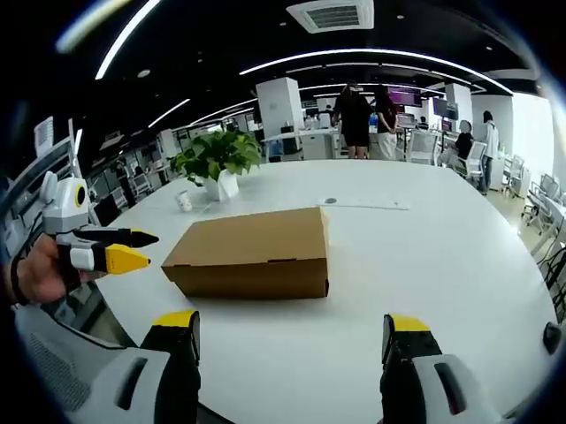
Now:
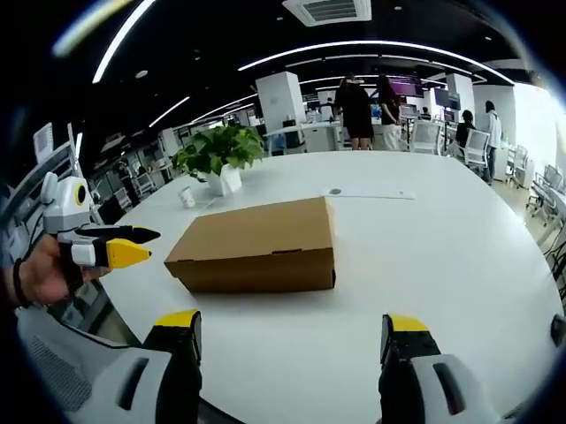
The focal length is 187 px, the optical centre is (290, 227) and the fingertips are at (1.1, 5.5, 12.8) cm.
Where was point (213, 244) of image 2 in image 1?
[210, 250]
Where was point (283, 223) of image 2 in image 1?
[279, 231]
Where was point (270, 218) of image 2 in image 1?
[266, 226]
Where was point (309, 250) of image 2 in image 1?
[303, 259]
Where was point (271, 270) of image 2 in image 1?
[266, 278]
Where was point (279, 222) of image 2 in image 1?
[275, 230]
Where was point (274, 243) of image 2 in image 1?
[270, 251]
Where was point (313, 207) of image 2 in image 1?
[308, 216]
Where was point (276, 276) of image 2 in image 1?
[271, 283]
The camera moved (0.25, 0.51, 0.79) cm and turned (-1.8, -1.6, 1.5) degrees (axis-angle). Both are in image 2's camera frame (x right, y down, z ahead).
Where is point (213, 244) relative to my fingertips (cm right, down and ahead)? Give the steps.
Match in image 1: (210, 250)
Lens distortion: small
Without the rotation = (210, 250) rotated by (1.8, 1.6, -1.5) degrees = (217, 246)
Disparity in x = 217 - 213 = 4 px, too small to triangulate
Depth by eye: about 29.6 cm
Right of the camera: about -12.9 cm
Down from the camera: about 2.8 cm
From the fingertips = (right, down, depth) - fingertips = (-12.9, 2.8, 29.6) - (1.1, 5.5, 12.8) = (-14.0, -2.7, 16.8) cm
Would the fingertips close on that exact spot? no
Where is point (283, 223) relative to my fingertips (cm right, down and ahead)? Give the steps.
Match in image 1: (279, 231)
Lens distortion: small
Without the rotation = (279, 231) rotated by (1.8, 1.6, -1.5) degrees = (284, 225)
Disparity in y = 225 - 223 = 2 px, too small to triangulate
Depth by eye: about 30.6 cm
Right of the camera: about -1.1 cm
Down from the camera: about -0.8 cm
From the fingertips = (right, down, depth) - fingertips = (-1.1, -0.8, 30.6) - (1.1, 5.5, 12.8) = (-2.2, -6.3, 17.8) cm
Would the fingertips close on that exact spot? no
